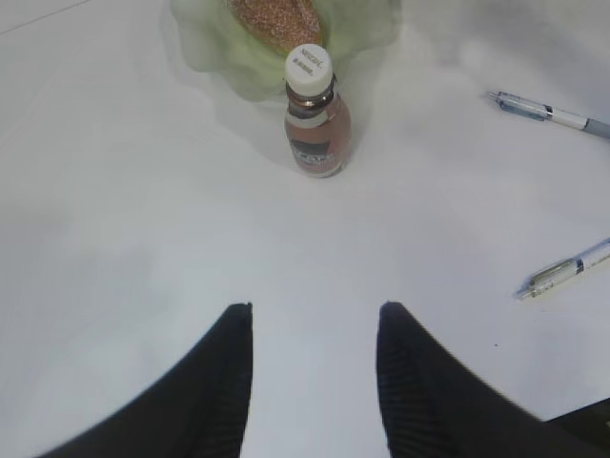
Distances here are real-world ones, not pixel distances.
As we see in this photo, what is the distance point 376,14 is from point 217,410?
1.484 feet

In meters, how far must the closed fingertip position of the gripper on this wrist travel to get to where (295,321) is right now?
0.322

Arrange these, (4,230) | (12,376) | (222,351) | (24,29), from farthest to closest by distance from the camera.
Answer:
(24,29)
(4,230)
(12,376)
(222,351)

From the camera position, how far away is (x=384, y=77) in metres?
0.485

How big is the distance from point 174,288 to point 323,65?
262 mm

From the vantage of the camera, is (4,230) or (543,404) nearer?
(543,404)

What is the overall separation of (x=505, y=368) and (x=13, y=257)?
484 mm

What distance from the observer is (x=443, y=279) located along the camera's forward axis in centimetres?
43.1

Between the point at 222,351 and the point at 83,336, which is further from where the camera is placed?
the point at 83,336

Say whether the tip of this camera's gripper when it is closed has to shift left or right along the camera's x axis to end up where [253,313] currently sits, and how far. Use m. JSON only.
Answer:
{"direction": "left", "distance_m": 0.052}

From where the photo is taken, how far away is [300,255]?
17.70 inches

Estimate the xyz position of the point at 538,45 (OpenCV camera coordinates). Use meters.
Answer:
(0.233, -0.169, 0.474)

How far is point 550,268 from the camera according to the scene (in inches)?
16.61

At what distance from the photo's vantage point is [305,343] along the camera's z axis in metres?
0.430

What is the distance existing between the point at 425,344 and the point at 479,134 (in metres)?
0.405

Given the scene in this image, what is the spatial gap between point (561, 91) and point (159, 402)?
494 millimetres

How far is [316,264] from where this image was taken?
1.462 ft

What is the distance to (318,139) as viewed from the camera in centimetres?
37.8

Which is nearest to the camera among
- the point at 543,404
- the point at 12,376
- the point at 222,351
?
the point at 222,351

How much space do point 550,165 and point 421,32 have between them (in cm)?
18.6

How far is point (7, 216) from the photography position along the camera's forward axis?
494 millimetres

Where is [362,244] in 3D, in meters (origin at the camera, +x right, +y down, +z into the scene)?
(0.054, 0.029, 0.446)

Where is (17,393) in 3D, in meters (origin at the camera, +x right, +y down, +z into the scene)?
(-0.274, 0.170, 0.448)

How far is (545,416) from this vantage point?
0.396 meters

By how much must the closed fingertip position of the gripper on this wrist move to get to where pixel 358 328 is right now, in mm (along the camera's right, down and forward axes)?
(46, 73, 307)

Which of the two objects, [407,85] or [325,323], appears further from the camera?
[407,85]

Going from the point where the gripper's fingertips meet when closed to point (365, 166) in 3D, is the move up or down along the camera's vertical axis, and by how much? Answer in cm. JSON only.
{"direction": "up", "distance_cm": 7.9}
